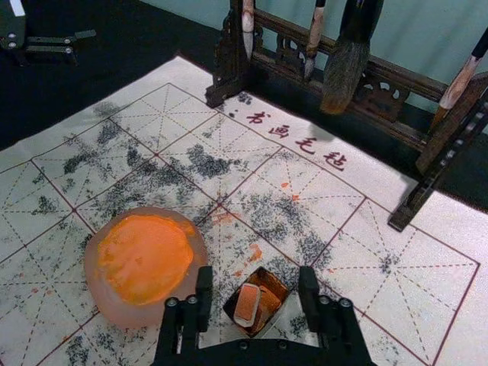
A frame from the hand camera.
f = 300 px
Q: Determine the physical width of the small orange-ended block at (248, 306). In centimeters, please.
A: 1.2 centimeters
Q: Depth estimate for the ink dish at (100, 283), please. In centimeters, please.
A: 22.7 centimeters
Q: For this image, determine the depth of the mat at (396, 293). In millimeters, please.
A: 229 millimeters
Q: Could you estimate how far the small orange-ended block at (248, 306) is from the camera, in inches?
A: 6.4 inches
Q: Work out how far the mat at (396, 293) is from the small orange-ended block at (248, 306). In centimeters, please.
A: 13.4 centimeters
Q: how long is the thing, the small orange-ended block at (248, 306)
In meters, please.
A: 0.023 meters
